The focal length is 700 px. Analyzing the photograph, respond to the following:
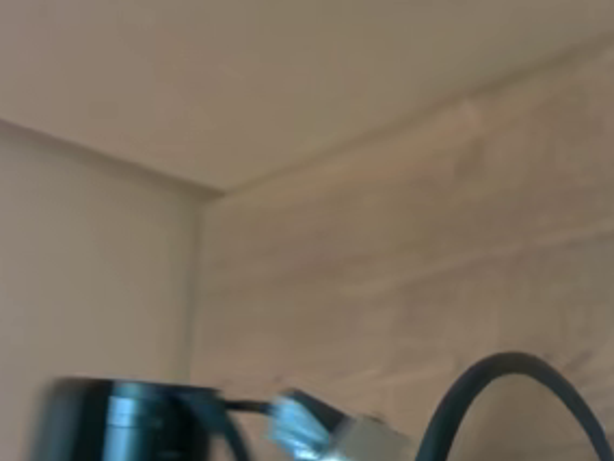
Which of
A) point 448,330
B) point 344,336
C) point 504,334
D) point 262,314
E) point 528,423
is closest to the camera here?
point 528,423

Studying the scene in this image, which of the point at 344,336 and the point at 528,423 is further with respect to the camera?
the point at 344,336

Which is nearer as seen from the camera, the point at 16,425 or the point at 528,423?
the point at 528,423

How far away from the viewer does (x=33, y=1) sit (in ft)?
2.011

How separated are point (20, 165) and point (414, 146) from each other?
0.506m

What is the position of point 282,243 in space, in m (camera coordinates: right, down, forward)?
(-0.026, 0.017, 0.870)

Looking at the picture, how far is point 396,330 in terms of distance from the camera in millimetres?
675

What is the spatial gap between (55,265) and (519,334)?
62.4 centimetres

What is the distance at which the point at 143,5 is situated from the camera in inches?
23.55

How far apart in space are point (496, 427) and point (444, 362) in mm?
82

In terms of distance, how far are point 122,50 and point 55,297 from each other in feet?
1.296

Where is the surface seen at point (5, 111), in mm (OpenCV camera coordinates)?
(-317, -126, 824)

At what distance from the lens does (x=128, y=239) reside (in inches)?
39.69

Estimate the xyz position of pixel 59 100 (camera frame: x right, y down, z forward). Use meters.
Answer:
(-0.249, -0.132, 0.784)

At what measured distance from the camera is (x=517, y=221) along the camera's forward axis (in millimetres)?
587

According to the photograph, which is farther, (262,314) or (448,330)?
(262,314)

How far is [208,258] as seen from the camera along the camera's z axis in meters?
1.006

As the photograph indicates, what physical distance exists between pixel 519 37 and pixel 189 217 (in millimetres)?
613

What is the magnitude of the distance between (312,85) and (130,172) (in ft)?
1.349

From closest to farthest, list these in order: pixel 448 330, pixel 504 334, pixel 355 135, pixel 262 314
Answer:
pixel 504 334 < pixel 448 330 < pixel 355 135 < pixel 262 314

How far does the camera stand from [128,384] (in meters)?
0.287

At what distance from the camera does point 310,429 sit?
0.778ft

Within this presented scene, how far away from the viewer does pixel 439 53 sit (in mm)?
608
